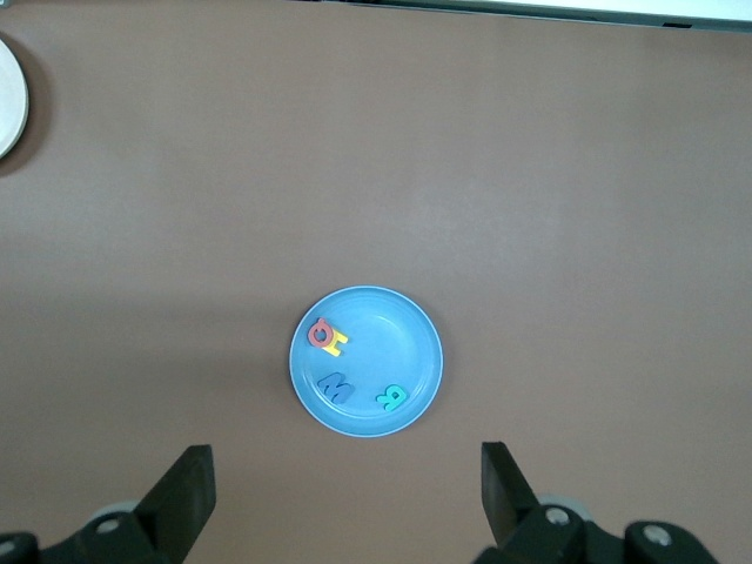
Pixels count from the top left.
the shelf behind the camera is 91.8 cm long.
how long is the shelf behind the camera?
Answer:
91.8 cm
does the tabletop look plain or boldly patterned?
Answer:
mostly plain
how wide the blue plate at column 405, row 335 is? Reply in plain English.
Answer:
Somewhere near 0.199 m.
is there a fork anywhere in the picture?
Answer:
no, there's no fork in view.
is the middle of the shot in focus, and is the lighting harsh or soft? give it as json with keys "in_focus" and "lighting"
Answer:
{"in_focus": true, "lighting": "soft"}
